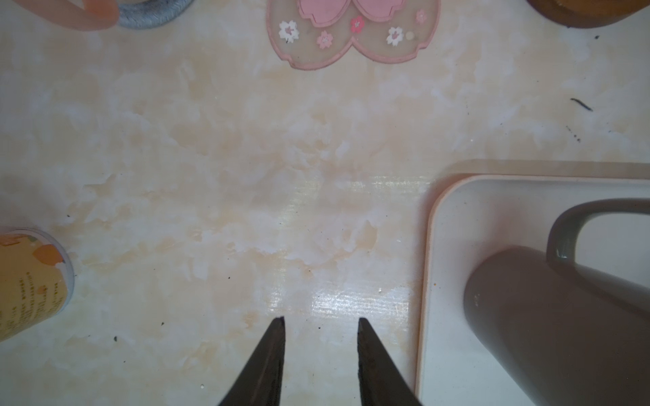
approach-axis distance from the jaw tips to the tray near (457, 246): 7.2 cm
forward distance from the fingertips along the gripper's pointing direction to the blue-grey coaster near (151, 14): 13.7 cm
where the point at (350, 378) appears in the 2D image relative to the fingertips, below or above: Below
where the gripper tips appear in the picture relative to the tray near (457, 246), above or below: Below
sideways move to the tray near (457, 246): Right by 10.1 cm
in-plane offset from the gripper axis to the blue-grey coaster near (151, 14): Left by 12.0 cm, up by 12.5 cm
